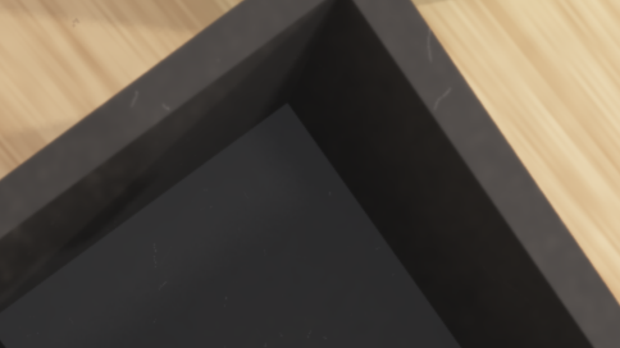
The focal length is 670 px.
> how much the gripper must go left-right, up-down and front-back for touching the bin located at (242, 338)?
left 0.007 metres, up 0.013 metres, forward 0.090 metres
